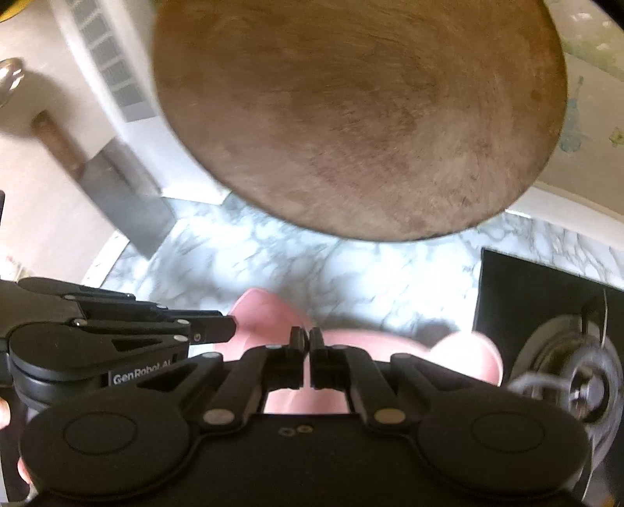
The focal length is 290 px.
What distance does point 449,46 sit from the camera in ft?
0.448

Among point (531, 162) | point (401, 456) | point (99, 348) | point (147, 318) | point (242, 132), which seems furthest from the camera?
point (242, 132)

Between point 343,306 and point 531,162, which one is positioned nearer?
point 531,162

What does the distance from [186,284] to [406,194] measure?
1.057ft

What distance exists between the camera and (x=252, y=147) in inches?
11.12

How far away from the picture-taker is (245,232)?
1.424 ft

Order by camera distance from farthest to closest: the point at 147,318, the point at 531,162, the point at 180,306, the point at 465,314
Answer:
the point at 180,306 > the point at 465,314 > the point at 531,162 > the point at 147,318

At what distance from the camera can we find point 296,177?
309 mm

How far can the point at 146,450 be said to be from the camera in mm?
40

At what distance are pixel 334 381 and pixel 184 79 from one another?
0.276m

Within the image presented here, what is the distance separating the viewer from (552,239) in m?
0.317

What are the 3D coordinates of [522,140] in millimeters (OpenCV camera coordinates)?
(179, -103, 174)

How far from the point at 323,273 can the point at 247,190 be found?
0.143m

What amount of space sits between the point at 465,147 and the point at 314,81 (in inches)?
5.45

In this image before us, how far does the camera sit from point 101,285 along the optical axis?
0.375 meters

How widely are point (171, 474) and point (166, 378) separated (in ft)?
0.134

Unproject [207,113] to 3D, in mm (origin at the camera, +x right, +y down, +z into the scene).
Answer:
(-99, -152, 251)

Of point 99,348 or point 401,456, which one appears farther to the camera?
point 99,348

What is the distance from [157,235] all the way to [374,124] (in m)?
0.396

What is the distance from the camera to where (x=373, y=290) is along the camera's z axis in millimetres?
343

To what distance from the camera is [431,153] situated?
0.744ft

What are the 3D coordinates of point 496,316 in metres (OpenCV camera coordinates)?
(0.224, 0.060, 0.283)
